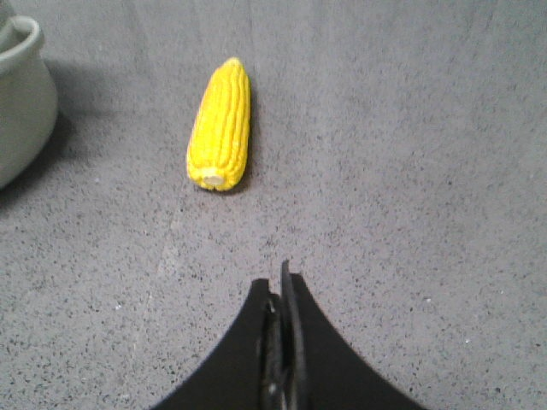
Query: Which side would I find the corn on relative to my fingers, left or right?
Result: Left.
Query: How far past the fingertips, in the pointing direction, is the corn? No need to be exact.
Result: Approximately 25 cm.
